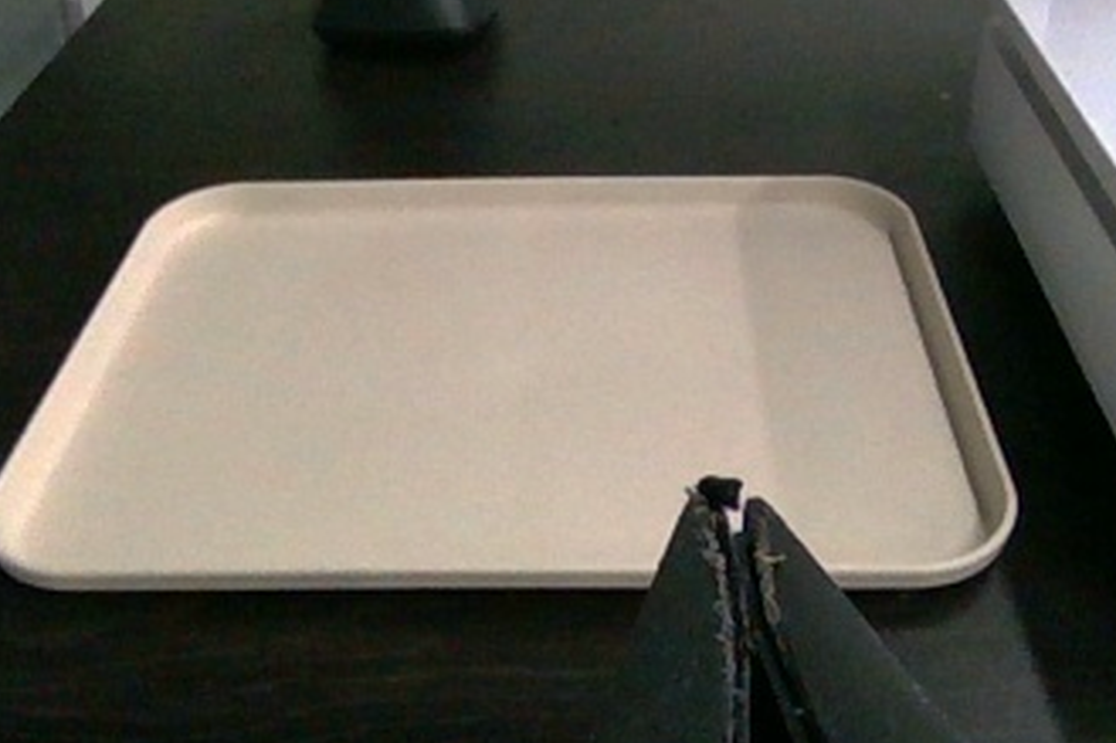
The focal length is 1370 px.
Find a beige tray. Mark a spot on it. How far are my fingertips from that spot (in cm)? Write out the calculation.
Where the fingertips would meet: pixel (722, 528), depth ~ 10.0 cm
Beige tray: pixel (391, 378), depth ~ 48.1 cm
Forward = object depth - fingertip depth = 48.1 - 10.0 = 38.1 cm
Right of the fingertips ~ -8.3 cm
Down from the fingertips ~ 3.3 cm
Total distance = sqrt(forward**2 + right**2 + down**2) = sqrt(38.1**2 + (-8.3)**2 + 3.3**2) = 39.1 cm
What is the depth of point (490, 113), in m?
0.658
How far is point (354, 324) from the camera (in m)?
0.508
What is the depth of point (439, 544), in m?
0.409
